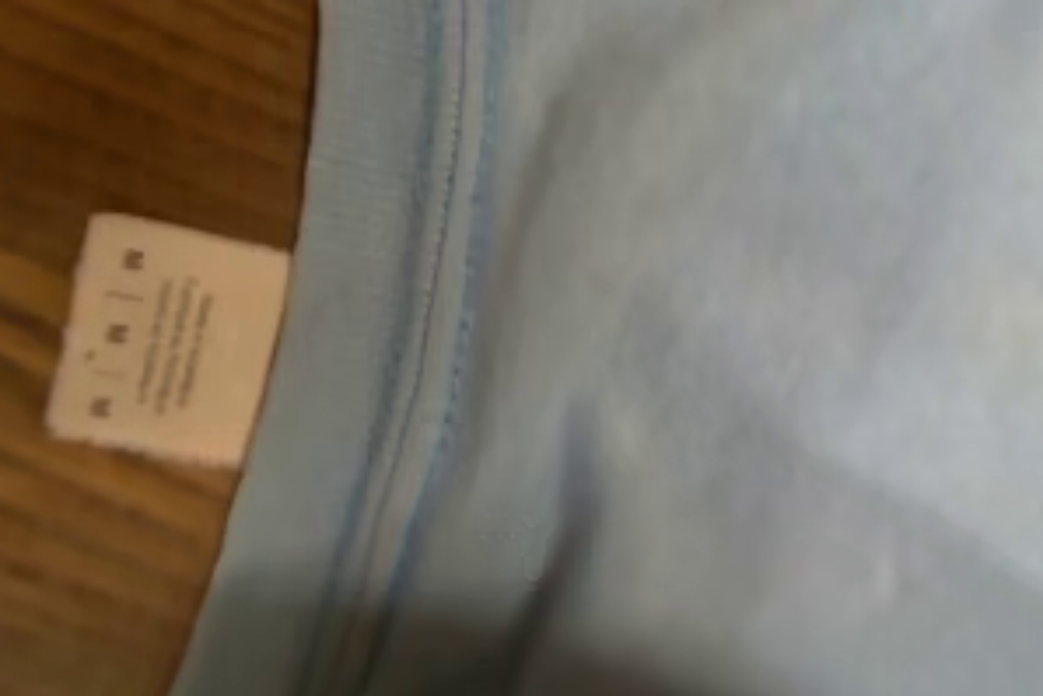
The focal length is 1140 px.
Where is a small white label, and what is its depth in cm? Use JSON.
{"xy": [183, 292], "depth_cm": 13.3}
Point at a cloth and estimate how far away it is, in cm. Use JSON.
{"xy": [992, 368], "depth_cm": 15.6}
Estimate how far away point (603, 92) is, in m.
0.14
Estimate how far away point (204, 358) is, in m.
0.14
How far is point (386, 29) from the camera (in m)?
0.13
